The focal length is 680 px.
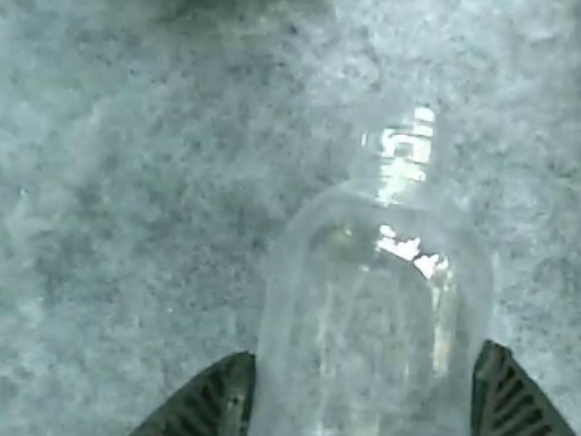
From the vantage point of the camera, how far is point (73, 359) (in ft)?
0.478

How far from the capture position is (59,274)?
0.486ft

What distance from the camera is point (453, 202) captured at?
14.7 cm

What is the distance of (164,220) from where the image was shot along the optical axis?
0.149 meters

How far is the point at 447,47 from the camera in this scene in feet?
0.501

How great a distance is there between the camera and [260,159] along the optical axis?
0.493 feet

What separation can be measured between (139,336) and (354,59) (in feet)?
0.247

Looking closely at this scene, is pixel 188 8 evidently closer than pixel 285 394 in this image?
No

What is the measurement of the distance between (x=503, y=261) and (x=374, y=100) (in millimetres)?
46

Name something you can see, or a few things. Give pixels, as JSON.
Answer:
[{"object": "clear uncapped bottle", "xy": [368, 291]}]

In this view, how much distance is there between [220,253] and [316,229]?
0.022 m

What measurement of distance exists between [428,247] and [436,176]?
0.065ft

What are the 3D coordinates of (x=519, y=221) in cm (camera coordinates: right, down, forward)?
(5.0, 0.1, 14.6)

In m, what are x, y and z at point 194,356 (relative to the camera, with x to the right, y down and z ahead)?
(-0.020, 0.029, 0.145)

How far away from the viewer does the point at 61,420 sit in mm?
144

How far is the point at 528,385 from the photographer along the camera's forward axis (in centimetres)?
11.1

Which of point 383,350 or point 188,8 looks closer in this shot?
point 383,350
